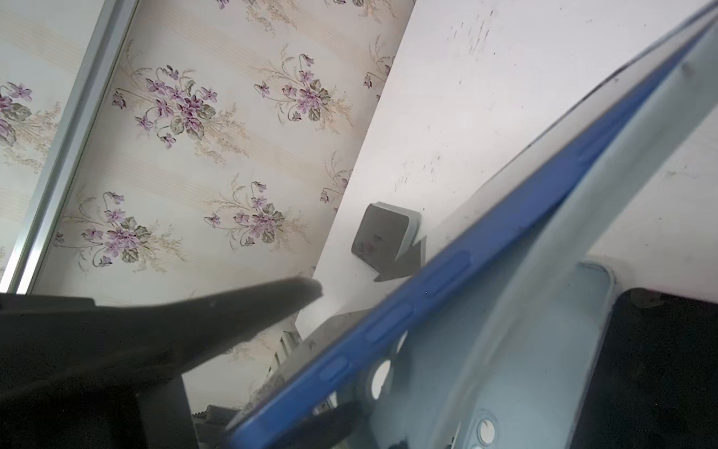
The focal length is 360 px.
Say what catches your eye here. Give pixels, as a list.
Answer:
- blue-edged slab phone (446, 273)
- phone case (615, 174)

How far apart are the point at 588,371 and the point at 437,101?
1.208 ft

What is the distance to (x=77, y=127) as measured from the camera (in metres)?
0.585

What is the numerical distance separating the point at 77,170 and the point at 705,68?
0.719m

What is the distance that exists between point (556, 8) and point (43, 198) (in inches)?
26.57

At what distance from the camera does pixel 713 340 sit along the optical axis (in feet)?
0.419

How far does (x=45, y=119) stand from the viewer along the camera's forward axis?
0.606 meters

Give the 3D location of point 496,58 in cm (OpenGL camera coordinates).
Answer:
(14.7, 16.2, -37.6)

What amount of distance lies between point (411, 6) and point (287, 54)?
0.896ft

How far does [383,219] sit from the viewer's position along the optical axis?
462 mm

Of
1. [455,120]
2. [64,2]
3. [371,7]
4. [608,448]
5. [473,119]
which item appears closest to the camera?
[608,448]

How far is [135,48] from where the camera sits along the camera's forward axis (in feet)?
2.072

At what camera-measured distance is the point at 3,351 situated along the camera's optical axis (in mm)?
90

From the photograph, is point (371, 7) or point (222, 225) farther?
point (371, 7)

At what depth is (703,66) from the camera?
0.055 m

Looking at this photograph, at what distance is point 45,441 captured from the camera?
3.97 inches

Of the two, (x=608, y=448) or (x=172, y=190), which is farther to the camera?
(x=172, y=190)

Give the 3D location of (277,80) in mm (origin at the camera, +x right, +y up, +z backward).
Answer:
(-137, 238, -698)
